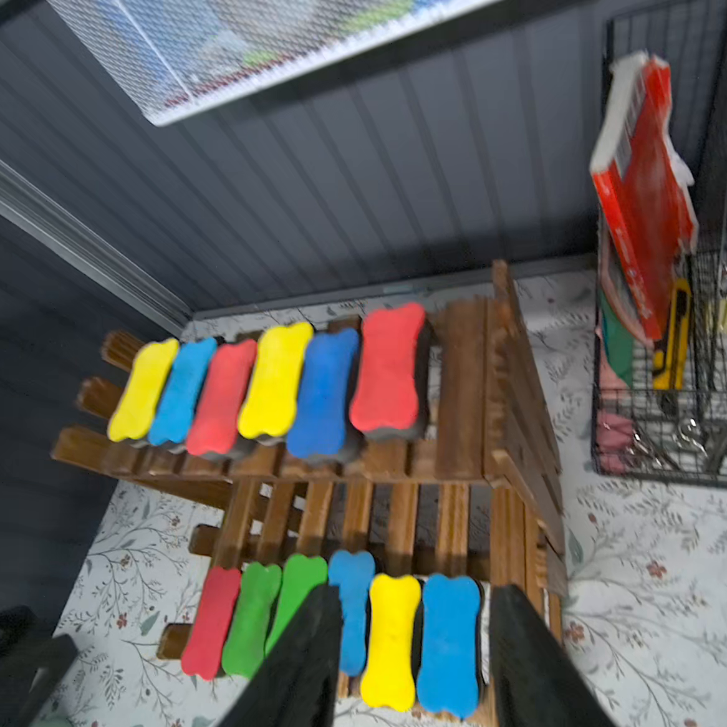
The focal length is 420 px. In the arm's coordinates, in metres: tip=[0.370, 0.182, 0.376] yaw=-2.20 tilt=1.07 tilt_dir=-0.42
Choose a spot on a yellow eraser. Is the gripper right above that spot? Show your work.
Yellow eraser: pixel (389, 689)
Going straight down, the gripper lands at: (564, 645)
Gap right in the image ≈ -0.096 m
Gap up in the image ≈ -0.026 m
Image right, in the arm's axes = (cos(yaw), sin(yaw)) = (cos(-2.20), sin(-2.20)) = (-0.589, -0.808)
Image up, in the arm's axes = (-sin(yaw), cos(yaw)) = (0.808, -0.589)
Move = gap right × image right + gap up × image up = -0.096 × (-0.589, -0.808) + (-0.026) × (0.808, -0.589) = (0.036, 0.093) m
Goal = tip + move = (0.370, 0.182) + (0.036, 0.093) = (0.406, 0.275) m
Length of the move = √(0.036² + 0.093²) = 0.100 m
Lined up (within 0.02 m)? 0.100 ≥ 0.02, so no
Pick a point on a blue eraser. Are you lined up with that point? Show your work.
Blue eraser: pixel (447, 679)
Going straight down, the gripper lands at: (564, 645)
Gap right in the image ≈ -0.058 m
Gap up in the image ≈ -0.020 m
Image right, in the arm's axes = (cos(yaw), sin(yaw)) = (cos(-2.20), sin(-2.20)) = (-0.589, -0.808)
Image up, in the arm's axes = (-sin(yaw), cos(yaw)) = (0.808, -0.589)
Move = gap right × image right + gap up × image up = -0.058 × (-0.589, -0.808) + (-0.020) × (0.808, -0.589) = (0.018, 0.059) m
Goal = tip + move = (0.370, 0.182) + (0.018, 0.059) = (0.388, 0.241) m
Length of the move = √(0.018² + 0.059²) = 0.062 m
Lined up (within 0.02 m)? 0.062 ≥ 0.02, so no
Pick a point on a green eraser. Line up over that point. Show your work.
Green eraser: pixel (260, 578)
Going straight down, the gripper lands at: (564, 645)
Gap right in the image ≈ -0.209 m
Gap up in the image ≈ 0.039 m
Image right, in the arm's axes = (cos(yaw), sin(yaw)) = (cos(-2.20), sin(-2.20)) = (-0.589, -0.808)
Image up, in the arm's axes = (-sin(yaw), cos(yaw)) = (0.808, -0.589)
Move = gap right × image right + gap up × image up = -0.209 × (-0.589, -0.808) + 0.039 × (0.808, -0.589) = (0.155, 0.146) m
Goal = tip + move = (0.370, 0.182) + (0.155, 0.146) = (0.525, 0.328) m
Length of the move = √(0.155² + 0.146²) = 0.213 m
Lined up to begin with (within 0.02 m)? 0.213 ≥ 0.02, so no
